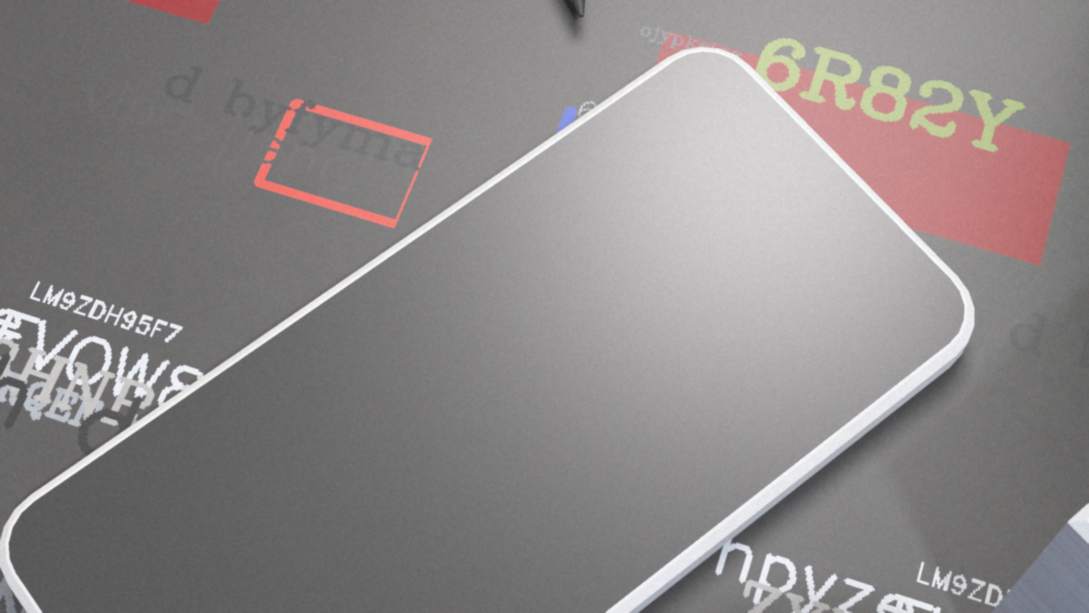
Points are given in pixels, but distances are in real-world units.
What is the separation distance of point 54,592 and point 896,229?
15.5cm

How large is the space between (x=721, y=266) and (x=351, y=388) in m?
0.067

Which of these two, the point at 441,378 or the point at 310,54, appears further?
the point at 310,54

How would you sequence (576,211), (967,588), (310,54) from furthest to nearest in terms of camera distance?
1. (310,54)
2. (576,211)
3. (967,588)

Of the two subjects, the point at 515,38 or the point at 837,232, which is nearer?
the point at 837,232

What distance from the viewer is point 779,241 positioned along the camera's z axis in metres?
0.308

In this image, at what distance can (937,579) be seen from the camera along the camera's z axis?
0.290m

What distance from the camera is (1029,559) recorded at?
29.2cm

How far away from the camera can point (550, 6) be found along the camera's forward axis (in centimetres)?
33.9

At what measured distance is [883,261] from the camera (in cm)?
30.6

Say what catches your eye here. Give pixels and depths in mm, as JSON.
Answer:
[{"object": "phone", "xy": [527, 385], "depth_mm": 297}]

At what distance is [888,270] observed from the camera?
305mm

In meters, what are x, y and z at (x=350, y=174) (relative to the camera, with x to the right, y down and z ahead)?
(-0.036, -0.024, 0.323)

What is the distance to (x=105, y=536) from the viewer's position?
28.6 centimetres

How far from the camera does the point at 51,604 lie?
0.282 metres

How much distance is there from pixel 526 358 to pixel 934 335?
0.229 feet

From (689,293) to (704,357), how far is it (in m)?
0.012

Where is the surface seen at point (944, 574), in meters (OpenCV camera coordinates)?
(0.066, 0.044, 0.291)
